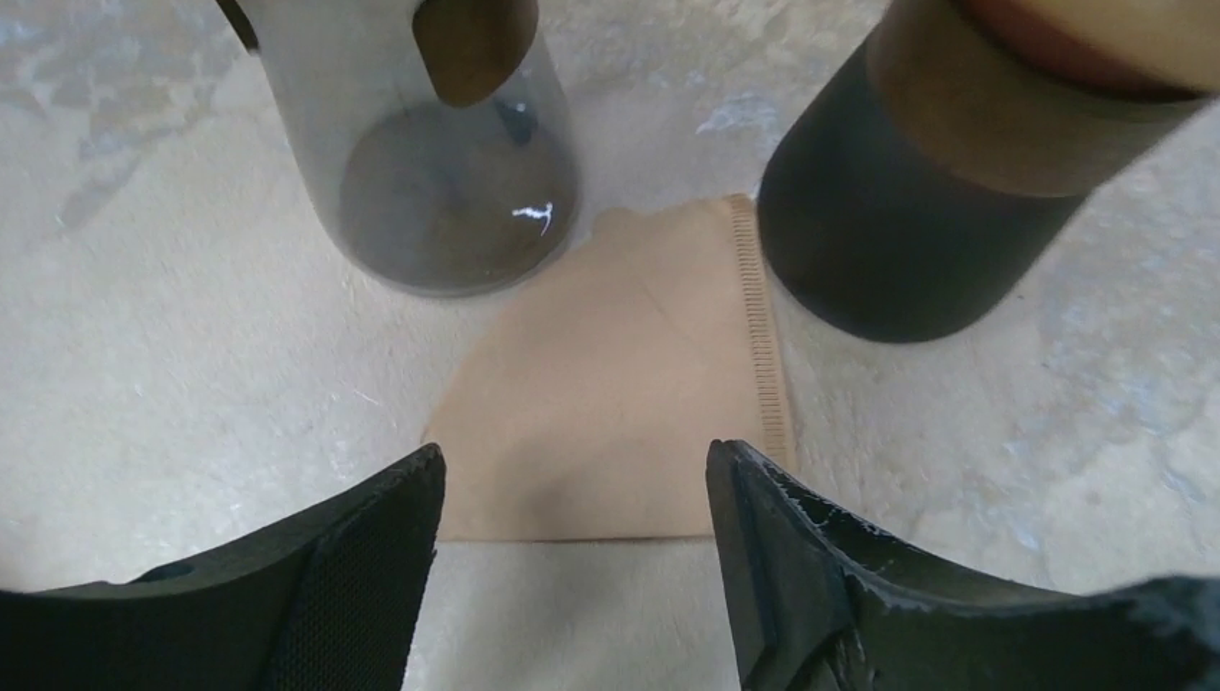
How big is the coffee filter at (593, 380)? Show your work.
Physical span ≈ 11.0 cm
Endpoints: (441, 398), (781, 358)
Span in the image = sqrt((781 - 441)^2 + (398 - 358)^2) = 342 px
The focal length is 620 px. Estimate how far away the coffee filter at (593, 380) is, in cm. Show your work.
Distance from the camera = focal length * physical span / span in the image = 620 * 11.0 / 342 = 19.9 cm
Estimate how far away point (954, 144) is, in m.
0.14
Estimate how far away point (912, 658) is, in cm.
5.5
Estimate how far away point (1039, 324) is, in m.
0.21
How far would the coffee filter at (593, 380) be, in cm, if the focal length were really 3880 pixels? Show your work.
Distance from the camera = focal length * physical span / span in the image = 3880 * 11.0 / 342 = 124.8 cm
